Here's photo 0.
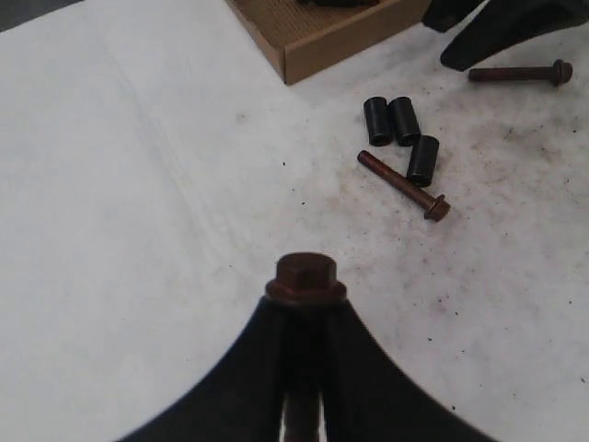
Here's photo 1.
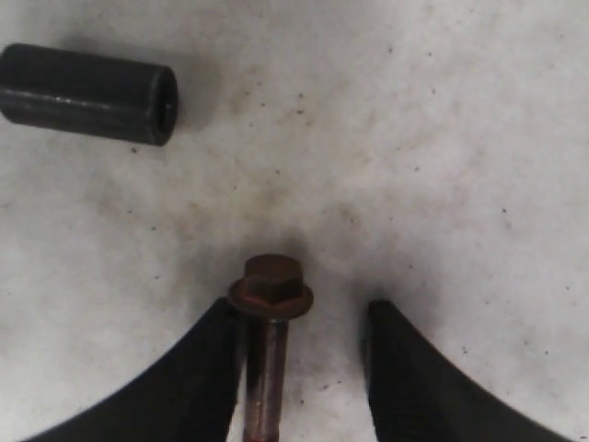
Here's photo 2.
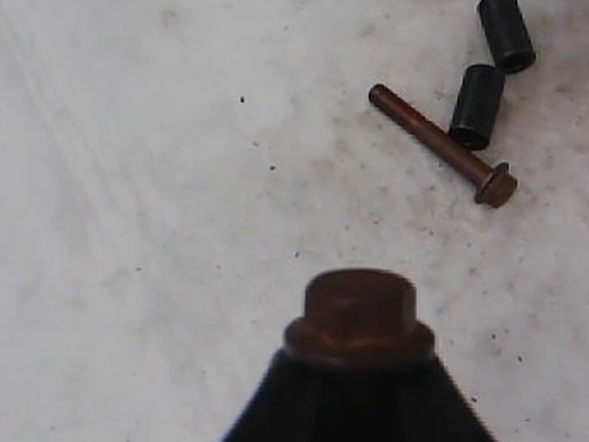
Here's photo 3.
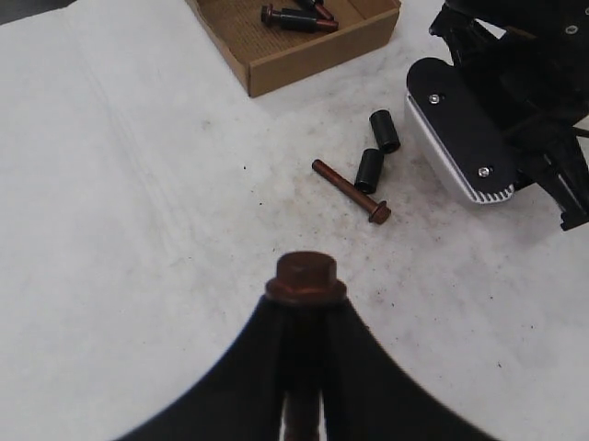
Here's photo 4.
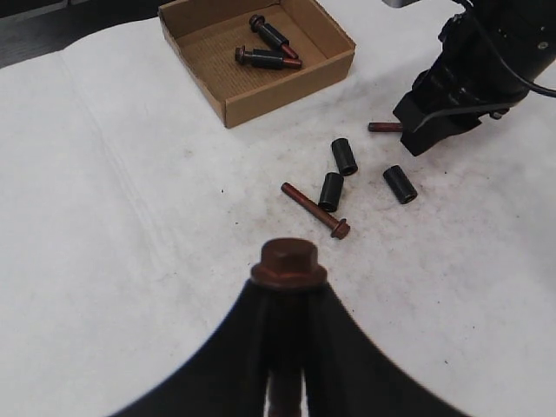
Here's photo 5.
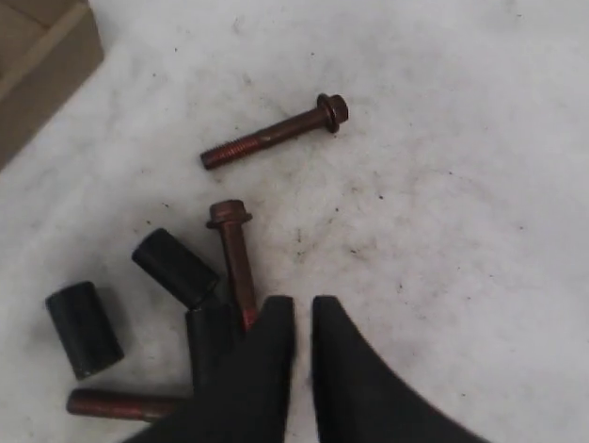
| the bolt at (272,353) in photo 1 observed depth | 0.111 meters. |
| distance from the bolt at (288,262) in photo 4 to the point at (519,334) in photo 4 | 0.319 meters. |
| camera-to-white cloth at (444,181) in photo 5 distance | 0.238 meters. |
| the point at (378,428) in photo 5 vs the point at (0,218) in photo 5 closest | The point at (378,428) in photo 5. |
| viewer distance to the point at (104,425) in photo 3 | 0.273 meters. |
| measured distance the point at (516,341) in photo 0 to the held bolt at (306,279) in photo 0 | 0.226 meters. |
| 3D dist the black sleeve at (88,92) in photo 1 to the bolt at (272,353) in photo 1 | 0.073 meters. |
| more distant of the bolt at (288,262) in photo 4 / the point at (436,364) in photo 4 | The point at (436,364) in photo 4. |
